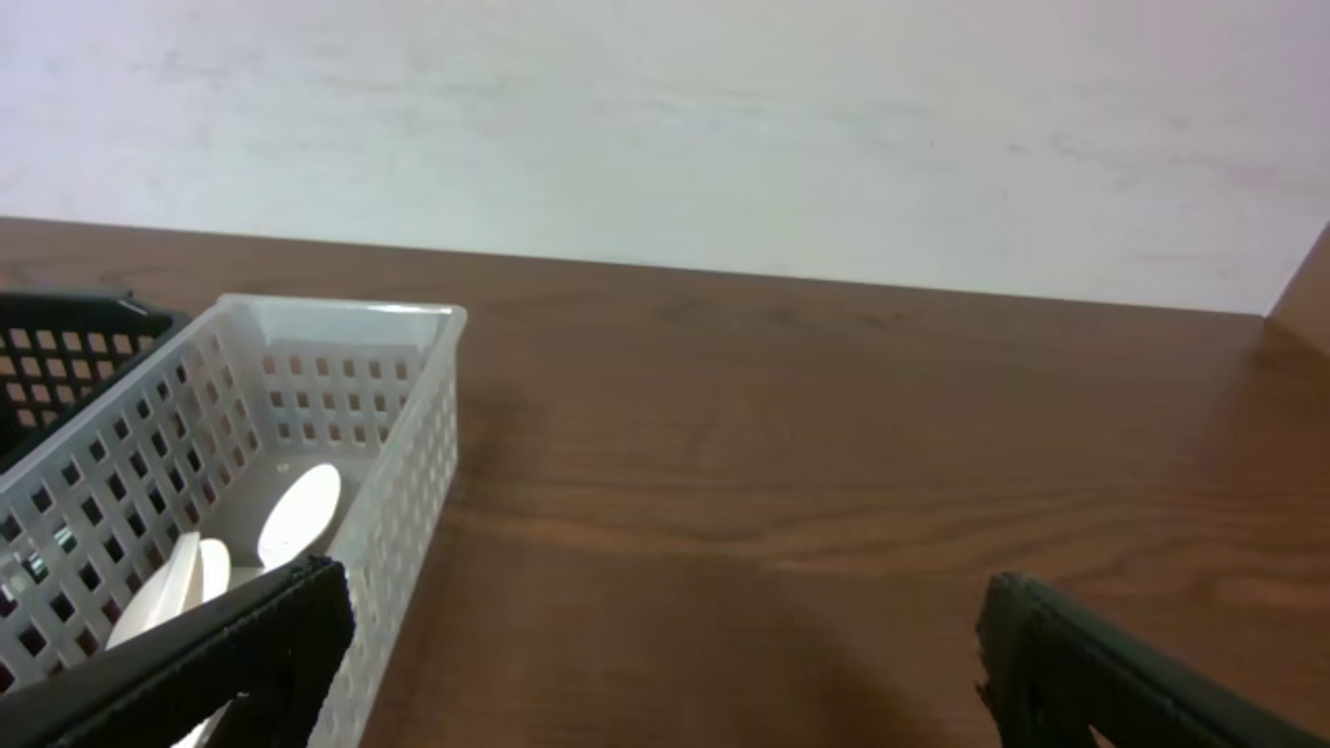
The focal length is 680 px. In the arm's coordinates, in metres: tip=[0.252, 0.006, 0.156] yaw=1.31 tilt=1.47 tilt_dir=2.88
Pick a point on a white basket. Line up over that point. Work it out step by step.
White basket: pixel (298, 383)
Going straight down, the gripper lands: below the picture
Offset right in the picture ≈ -0.186 m
Offset up in the picture ≈ 0.232 m
Picture right, in the arm's axes = (cos(yaw), sin(yaw)) = (cos(1.31), sin(1.31)) = (0.258, 0.966)
Picture up, in the arm's axes = (-sin(yaw), cos(yaw)) = (-0.966, 0.258)
Move = offset right × picture right + offset up × picture up = -0.186 × (0.258, 0.966) + 0.232 × (-0.966, 0.258) = (-0.272, -0.120) m
New position = tip + move = (0.252, 0.006) + (-0.272, -0.120) = (-0.020, -0.114) m
Length of the move = √((-0.272)² + (-0.120)²) = 0.297 m
Lined up before the move (within 0.02 m)? 0.297 ≥ 0.02, so no
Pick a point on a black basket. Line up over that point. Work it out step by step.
Black basket: pixel (67, 345)
Going straight down, the gripper lands: below the picture
Offset right in the picture ≈ -0.296 m
Offset up in the picture ≈ 0.229 m
Picture right, in the arm's axes = (cos(yaw), sin(yaw)) = (cos(1.31), sin(1.31)) = (0.258, 0.966)
Picture up, in the arm's axes = (-sin(yaw), cos(yaw)) = (-0.966, 0.258)
Move = offset right × picture right + offset up × picture up = -0.296 × (0.258, 0.966) + 0.229 × (-0.966, 0.258) = (-0.298, -0.227) m
New position = tip + move = (0.252, 0.006) + (-0.298, -0.227) = (-0.046, -0.221) m
Length of the move = √((-0.298)² + (-0.227)²) = 0.375 m
Lined up before the move (within 0.02 m)? 0.375 ≥ 0.02, so no
